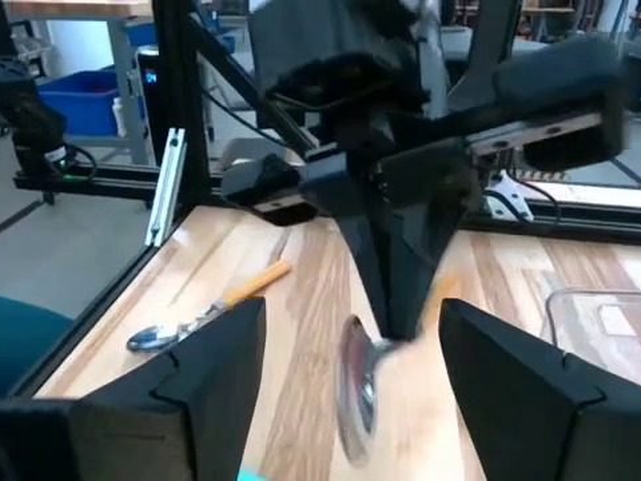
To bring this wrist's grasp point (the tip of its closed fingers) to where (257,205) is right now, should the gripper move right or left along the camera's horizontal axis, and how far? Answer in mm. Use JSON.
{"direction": "left", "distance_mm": 43}

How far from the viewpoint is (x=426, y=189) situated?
0.593 ft

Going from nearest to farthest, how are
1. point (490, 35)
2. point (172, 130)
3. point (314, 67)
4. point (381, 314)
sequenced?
1. point (314, 67)
2. point (381, 314)
3. point (490, 35)
4. point (172, 130)

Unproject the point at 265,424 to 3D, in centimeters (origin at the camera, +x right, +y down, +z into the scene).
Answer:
(-4.0, 13.3, 31.1)

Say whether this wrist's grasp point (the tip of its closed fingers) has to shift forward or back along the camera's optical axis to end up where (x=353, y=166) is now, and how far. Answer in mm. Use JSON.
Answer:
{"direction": "forward", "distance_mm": 81}

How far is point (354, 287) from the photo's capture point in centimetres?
45.3

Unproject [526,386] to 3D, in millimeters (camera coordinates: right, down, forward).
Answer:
(33, 24, 70)

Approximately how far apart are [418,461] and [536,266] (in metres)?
0.29

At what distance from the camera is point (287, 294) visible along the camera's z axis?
43.9cm

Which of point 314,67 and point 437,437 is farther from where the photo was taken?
point 437,437

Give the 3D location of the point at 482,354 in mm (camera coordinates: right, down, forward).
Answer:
(31, 22, 84)

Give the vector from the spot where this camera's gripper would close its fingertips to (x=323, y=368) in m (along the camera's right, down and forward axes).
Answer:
(-0.006, 0.086, 0.250)

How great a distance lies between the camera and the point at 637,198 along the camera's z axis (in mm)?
648

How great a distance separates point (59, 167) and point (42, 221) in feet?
6.59

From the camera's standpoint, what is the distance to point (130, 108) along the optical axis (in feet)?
6.55

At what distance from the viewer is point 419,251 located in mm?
182

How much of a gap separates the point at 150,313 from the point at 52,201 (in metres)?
2.49

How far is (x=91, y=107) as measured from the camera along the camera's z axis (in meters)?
2.07

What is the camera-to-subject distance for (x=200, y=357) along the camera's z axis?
2.84 inches

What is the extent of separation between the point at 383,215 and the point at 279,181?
57 mm

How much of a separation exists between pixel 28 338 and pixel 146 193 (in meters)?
0.24

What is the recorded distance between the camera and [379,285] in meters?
0.18

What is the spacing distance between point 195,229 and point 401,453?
36.7 centimetres

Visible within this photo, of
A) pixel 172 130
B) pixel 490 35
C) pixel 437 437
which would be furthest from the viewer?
pixel 172 130

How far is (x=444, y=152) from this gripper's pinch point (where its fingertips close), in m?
0.09

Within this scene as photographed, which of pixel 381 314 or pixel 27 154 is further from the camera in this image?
pixel 27 154

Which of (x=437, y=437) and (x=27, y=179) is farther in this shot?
(x=27, y=179)
